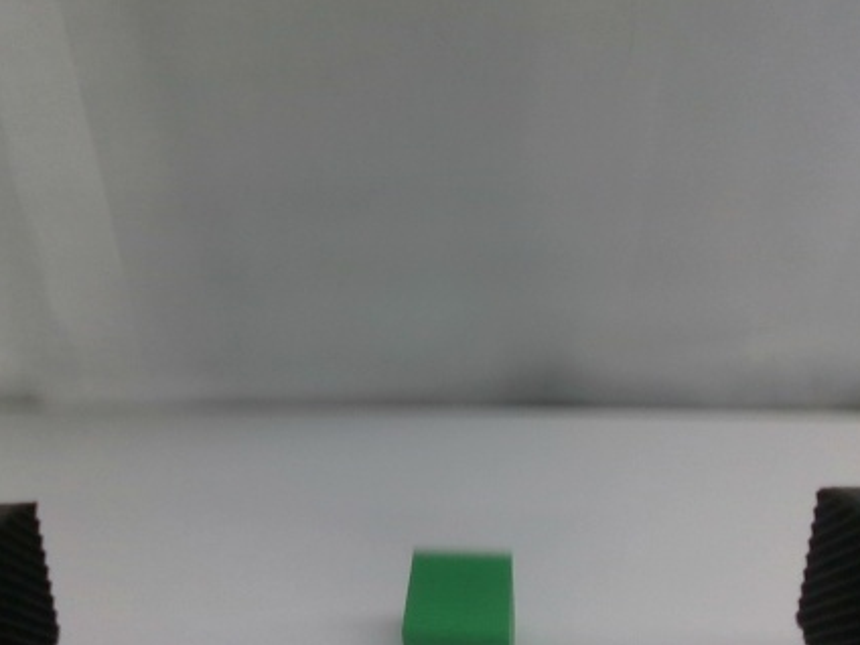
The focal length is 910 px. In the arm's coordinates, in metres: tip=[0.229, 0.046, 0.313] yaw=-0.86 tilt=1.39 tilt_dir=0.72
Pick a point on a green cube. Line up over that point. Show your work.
Green cube: at (461, 609)
Where the gripper would land: below the image
Error right in the image ≈ 0.004 m
Error up in the image ≈ 0.215 m
Image right, in the arm's axes = (cos(yaw), sin(yaw)) = (cos(-0.86), sin(-0.86)) = (0.652, -0.758)
Image up, in the arm's axes = (-sin(yaw), cos(yaw)) = (0.758, 0.652)
Move = error right * image right + error up * image up = 0.004 * (0.652, -0.758) + 0.215 * (0.758, 0.652) = (0.166, 0.137) m
Target = tip + move = (0.229, 0.046) + (0.166, 0.137) = (0.395, 0.183) m
Distance to move = sqrt(0.166^2 + 0.137^2) = 0.215 m
Lined up before the move (within 0.02 m)? 0.215 >= 0.02, so no
